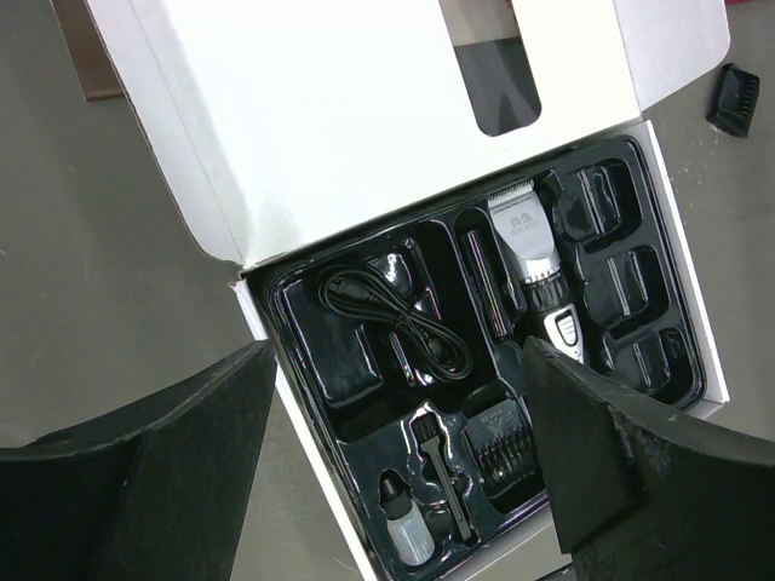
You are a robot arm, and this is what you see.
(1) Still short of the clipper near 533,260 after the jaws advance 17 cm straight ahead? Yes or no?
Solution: No
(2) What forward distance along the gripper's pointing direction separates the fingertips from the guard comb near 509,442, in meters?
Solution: Approx. 0.034 m.
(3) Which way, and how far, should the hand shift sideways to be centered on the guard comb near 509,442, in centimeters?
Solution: Around 6.9 cm to the right.
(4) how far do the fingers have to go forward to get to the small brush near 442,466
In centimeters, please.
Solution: About 1.5 cm along the axis.
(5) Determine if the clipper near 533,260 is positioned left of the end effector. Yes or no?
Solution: No
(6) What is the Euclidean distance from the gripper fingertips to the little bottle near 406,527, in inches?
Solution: Approximately 6.1 in.
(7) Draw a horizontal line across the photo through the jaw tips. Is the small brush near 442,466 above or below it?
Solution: The small brush near 442,466 appears below the jaw tips in the photo.
